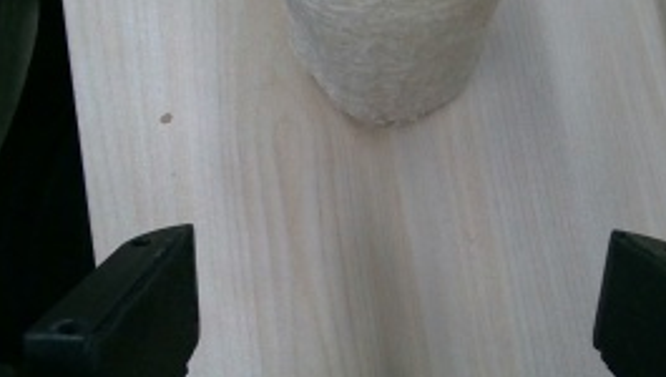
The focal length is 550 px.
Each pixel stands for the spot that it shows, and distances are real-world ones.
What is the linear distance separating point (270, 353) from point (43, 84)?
198mm

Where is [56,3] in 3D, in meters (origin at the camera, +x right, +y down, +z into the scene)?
(-0.146, -0.097, 0.295)

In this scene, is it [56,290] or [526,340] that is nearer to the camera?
[526,340]

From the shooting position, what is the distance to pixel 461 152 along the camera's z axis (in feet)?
0.618

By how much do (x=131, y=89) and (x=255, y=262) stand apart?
0.076 m

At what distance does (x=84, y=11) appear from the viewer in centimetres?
20.2

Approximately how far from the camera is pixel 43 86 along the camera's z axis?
28.7cm

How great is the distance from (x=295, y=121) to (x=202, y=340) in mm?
82

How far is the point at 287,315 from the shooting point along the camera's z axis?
0.185 m

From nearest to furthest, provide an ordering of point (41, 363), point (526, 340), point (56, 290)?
point (41, 363) → point (526, 340) → point (56, 290)

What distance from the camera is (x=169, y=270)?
84mm

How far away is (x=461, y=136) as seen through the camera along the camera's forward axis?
18.9 cm

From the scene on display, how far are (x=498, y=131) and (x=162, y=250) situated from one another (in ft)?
0.446

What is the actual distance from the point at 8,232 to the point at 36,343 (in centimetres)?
24.1

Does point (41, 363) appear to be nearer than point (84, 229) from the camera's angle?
Yes

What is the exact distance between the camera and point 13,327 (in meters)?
0.264

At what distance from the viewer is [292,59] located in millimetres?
195

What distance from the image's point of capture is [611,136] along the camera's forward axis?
0.186 metres

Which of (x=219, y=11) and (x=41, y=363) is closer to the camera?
(x=41, y=363)

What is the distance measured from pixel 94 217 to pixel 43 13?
157mm

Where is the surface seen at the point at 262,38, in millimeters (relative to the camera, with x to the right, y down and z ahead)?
(-25, -53, 197)

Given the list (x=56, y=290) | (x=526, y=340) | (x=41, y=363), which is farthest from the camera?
(x=56, y=290)

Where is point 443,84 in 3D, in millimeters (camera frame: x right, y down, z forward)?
(33, -31, 165)
